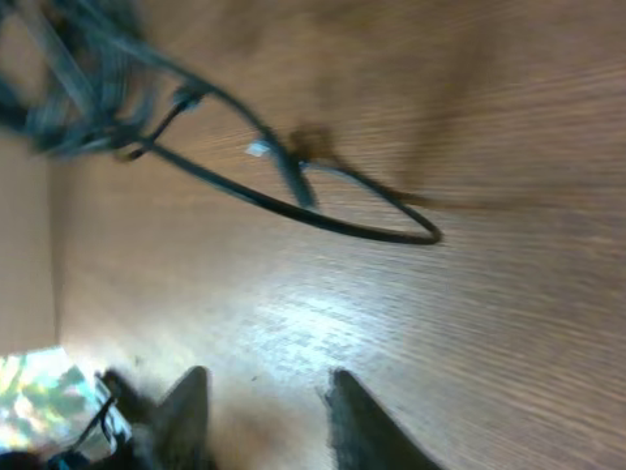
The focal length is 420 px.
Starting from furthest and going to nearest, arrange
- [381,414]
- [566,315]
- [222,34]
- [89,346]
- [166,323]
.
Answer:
[89,346] > [166,323] > [222,34] > [566,315] > [381,414]

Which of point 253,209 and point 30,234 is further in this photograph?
point 30,234

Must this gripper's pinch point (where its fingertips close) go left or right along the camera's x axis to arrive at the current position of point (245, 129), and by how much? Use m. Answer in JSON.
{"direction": "left", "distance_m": 0.035}

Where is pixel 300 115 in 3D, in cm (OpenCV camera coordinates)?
(-0.7, -6.6, 23.5)

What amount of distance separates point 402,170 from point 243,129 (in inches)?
5.10

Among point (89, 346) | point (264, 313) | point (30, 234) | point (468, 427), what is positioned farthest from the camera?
point (30, 234)

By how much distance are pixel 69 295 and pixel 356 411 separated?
754mm

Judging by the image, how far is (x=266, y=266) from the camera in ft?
0.868

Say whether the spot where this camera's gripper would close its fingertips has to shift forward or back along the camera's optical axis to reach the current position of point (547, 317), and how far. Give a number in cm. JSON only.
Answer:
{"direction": "forward", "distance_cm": 5.5}

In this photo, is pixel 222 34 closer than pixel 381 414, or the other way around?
pixel 381 414

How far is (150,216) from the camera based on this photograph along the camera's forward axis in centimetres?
40.3

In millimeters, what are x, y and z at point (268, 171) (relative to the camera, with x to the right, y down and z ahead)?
(-28, -39, 260)

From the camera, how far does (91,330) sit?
1.935 ft

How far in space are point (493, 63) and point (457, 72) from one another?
0.045 ft

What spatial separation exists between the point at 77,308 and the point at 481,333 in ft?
2.186

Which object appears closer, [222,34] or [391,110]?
[391,110]

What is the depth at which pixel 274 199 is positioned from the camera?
25.5 cm

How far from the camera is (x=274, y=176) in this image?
25.5 centimetres

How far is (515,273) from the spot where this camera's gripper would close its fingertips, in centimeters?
10.3

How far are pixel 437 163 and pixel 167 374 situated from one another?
0.328 m

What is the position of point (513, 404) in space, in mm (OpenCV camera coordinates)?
(72, 61, 159)

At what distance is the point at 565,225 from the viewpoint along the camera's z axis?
14.4 cm

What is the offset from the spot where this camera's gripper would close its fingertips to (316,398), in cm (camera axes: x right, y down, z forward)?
(1.0, 5.7, 14.3)

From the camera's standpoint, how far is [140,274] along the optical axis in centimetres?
43.1

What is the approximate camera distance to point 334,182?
0.717 feet

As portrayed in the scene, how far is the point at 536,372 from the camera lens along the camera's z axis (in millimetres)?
153

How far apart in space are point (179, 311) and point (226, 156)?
0.152 meters
